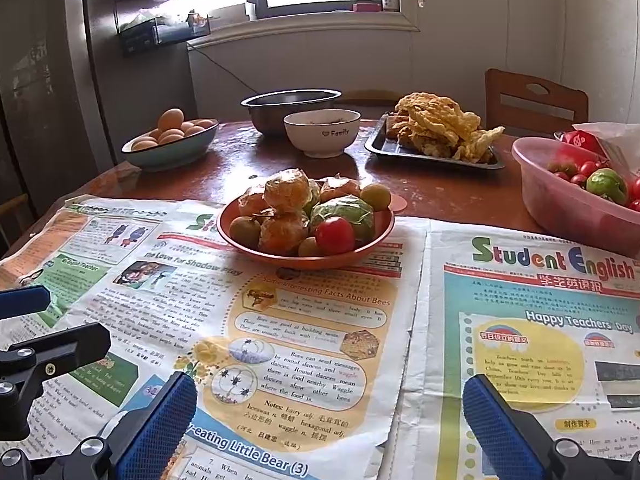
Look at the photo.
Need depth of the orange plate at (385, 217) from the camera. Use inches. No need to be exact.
I'd say 11 in.

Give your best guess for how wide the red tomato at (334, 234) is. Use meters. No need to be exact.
Roughly 0.03 m.

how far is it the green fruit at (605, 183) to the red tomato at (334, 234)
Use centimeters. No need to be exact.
About 27 cm apart.

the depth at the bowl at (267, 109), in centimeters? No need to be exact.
Close to 50 cm.

